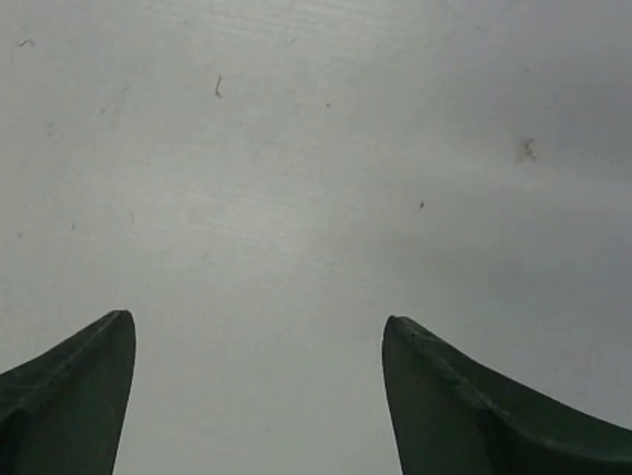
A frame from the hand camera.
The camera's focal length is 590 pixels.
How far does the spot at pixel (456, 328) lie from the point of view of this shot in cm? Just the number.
29.5
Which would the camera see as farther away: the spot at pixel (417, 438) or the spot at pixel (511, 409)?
spot at pixel (417, 438)
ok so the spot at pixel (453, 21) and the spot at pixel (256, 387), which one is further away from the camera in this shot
spot at pixel (256, 387)
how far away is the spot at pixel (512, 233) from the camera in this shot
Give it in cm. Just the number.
27.7
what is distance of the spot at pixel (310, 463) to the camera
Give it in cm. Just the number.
33.6
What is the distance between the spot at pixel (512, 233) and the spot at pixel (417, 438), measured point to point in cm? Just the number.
18.1
